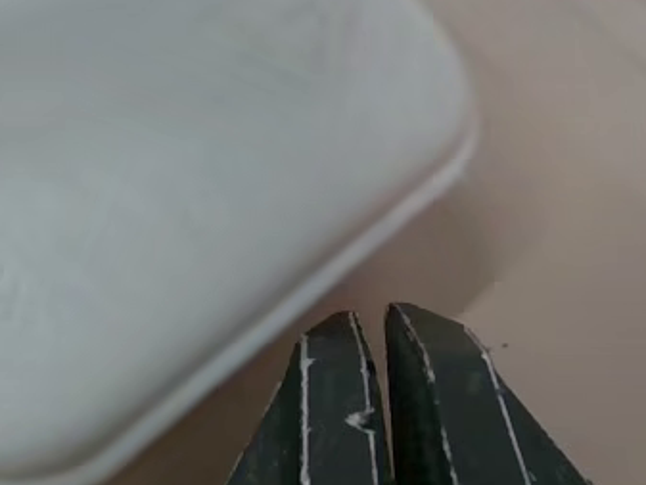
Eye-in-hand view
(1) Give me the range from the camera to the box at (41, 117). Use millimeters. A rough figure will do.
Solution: 89
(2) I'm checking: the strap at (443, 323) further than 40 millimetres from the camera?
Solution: not found
